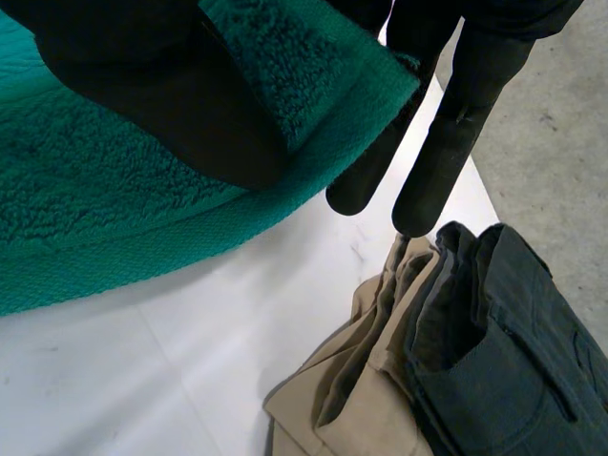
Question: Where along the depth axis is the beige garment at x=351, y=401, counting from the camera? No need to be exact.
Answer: The range from the camera to the beige garment at x=351, y=401 is 166 mm.

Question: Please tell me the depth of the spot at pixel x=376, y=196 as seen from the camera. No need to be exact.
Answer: The distance from the camera to the spot at pixel x=376, y=196 comes out to 319 mm.

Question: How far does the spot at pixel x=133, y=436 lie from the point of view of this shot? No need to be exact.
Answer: The range from the camera to the spot at pixel x=133, y=436 is 139 mm.

